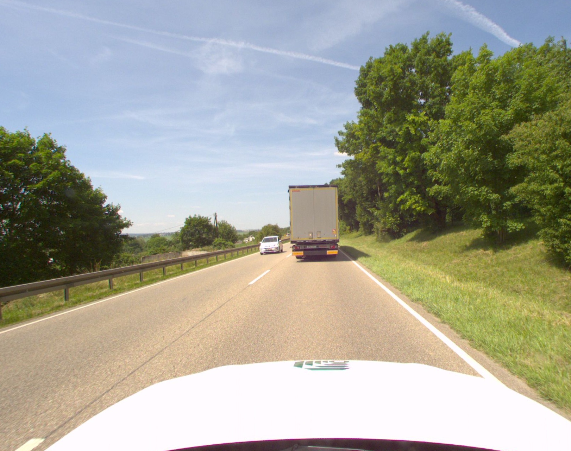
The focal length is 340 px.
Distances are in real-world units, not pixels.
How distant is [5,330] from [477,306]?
8.92m

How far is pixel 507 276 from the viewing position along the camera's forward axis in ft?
33.5

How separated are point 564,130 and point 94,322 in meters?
11.7

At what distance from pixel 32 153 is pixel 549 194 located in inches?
1019

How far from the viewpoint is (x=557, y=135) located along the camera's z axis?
8329 mm

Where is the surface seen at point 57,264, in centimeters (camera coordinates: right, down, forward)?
(-1622, 281, 2629)

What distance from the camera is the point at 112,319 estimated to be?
7.13 meters

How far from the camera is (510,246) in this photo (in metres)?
14.6

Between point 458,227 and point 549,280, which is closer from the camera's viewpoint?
point 549,280

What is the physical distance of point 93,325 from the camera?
677 centimetres

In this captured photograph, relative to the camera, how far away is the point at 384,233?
34892mm

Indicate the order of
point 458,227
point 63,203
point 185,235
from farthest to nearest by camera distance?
point 185,235, point 458,227, point 63,203

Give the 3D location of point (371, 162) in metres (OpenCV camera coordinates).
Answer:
(9.54, -6.77, 36.60)

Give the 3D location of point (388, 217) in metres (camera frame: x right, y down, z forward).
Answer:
(11.44, -0.85, 36.64)

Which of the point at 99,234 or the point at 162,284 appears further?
the point at 99,234

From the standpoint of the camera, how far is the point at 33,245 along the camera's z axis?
22847mm

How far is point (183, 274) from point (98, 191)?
1365 cm

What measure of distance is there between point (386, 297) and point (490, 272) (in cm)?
581

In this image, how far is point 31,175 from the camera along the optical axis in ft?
68.5

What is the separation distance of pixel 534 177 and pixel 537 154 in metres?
1.18

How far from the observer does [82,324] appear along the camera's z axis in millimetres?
7049

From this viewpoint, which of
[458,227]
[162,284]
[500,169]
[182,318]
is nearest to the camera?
[182,318]

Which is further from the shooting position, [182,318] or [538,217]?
[538,217]
